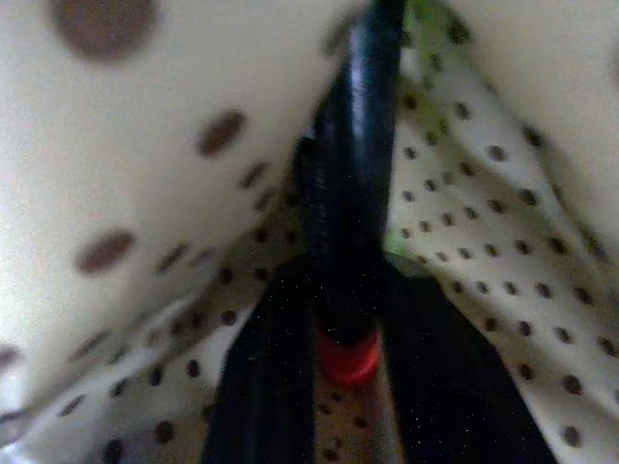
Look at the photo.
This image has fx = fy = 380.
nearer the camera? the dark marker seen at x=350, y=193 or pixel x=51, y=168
Pixel x=51, y=168.
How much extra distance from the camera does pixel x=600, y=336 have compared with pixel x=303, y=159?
Roughly 2.3 centimeters.
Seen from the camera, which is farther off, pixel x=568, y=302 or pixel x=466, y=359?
Pixel x=568, y=302.
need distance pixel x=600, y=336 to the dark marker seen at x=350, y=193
Roughly 7.7 centimeters.
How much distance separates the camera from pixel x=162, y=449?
Roughly 8.3 centimeters.
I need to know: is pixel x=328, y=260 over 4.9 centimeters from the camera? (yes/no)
Yes.
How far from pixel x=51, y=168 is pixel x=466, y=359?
Roughly 6.7 centimeters.
